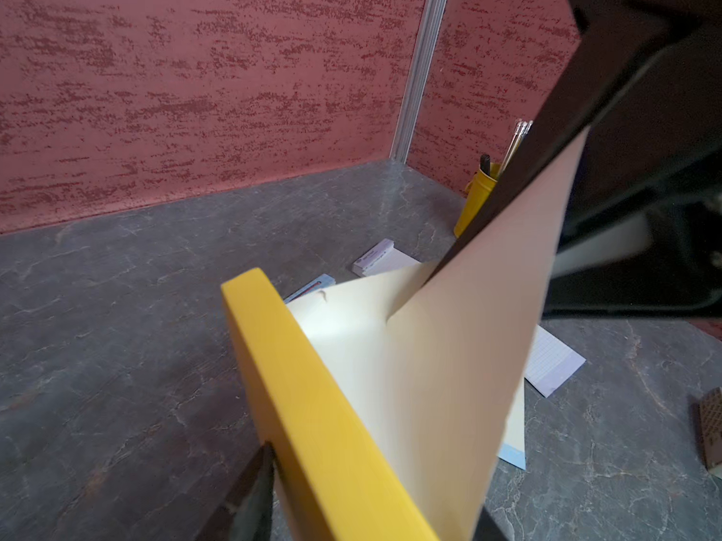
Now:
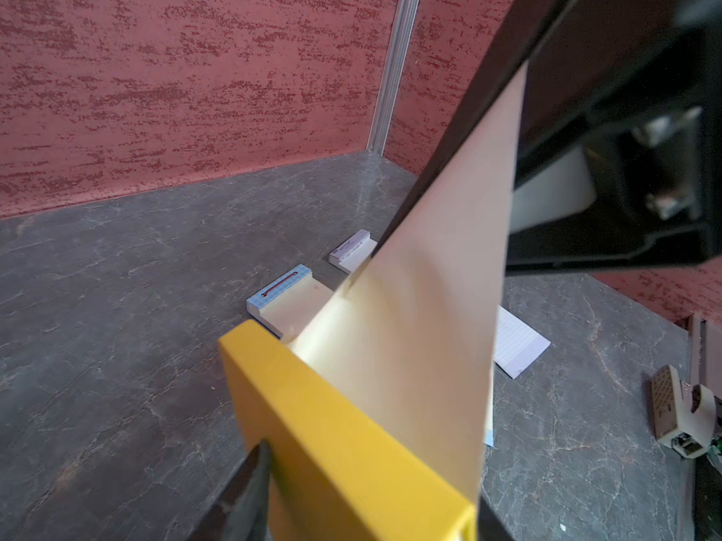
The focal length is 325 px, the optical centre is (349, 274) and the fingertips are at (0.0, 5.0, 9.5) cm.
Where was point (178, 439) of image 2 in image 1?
[203, 449]
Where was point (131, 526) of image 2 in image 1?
[156, 536]
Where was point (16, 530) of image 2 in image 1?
[48, 533]
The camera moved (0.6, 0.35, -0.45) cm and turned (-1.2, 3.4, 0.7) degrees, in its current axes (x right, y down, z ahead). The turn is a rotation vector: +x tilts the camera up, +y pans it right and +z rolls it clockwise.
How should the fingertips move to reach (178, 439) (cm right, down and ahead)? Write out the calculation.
Same point in image 1: (203, 449)
Lens distortion: small
With the camera's turn undone = (203, 449) rotated by (1.2, -3.4, -0.7) degrees = (183, 447)
Parallax in y = 447 − 439 = 8 px, too small to triangulate
Depth ≈ 25.9 cm
Right of the camera ≈ -13.6 cm
Down from the camera ≈ 12.4 cm
Offset = (right, down, depth) − fingertips = (-13.6, 12.4, 25.9) − (0.0, 5.0, 9.5) = (-13.6, 7.4, 16.4) cm
Between the fingers? no
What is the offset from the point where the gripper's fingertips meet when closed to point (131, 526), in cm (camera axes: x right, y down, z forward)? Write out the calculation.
Same point in image 1: (156, 536)
Lens distortion: small
With the camera's turn undone = (156, 536) rotated by (1.2, -3.4, -0.7) degrees = (136, 537)
Parallax in y = 537 − 526 = 11 px
Pixels from centre = 537 − 274 = 263 px
Depth = (focal length × move down − pixels from centre × move ahead) / parallax = (325 × 0.35 − 263 × (-0.45)) / 11 = (113.75 − (-118.35)) / 11 = 232.1 / 11 = 21.1 cm
Right of the camera ≈ -14.2 cm
Down from the camera ≈ 15.4 cm
Offset = (right, down, depth) − fingertips = (-14.2, 15.4, 21.1) − (0.0, 5.0, 9.5) = (-14.2, 10.4, 11.6) cm
Between the fingers? no
